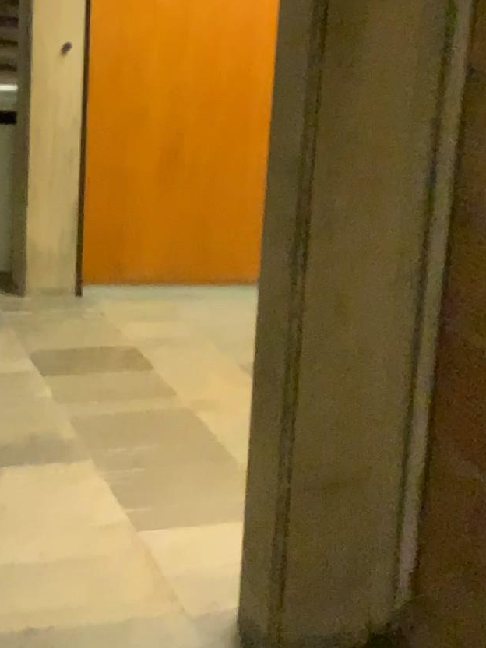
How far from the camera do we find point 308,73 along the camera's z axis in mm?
2288

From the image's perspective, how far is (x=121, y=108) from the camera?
15.3ft

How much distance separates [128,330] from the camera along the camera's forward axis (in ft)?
14.4

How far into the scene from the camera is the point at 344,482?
2.58 m

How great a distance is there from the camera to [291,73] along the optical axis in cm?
230

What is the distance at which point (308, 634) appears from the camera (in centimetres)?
265

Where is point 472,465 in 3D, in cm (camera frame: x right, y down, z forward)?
(44, 27, 250)

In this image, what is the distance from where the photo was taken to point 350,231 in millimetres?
2402

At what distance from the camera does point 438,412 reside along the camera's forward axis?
261cm

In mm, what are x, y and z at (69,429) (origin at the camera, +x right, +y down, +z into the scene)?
(-493, 301, 3570)

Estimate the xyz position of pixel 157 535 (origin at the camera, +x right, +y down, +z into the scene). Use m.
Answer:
(-0.21, 0.50, 3.04)

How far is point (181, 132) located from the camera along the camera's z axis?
15.6 feet
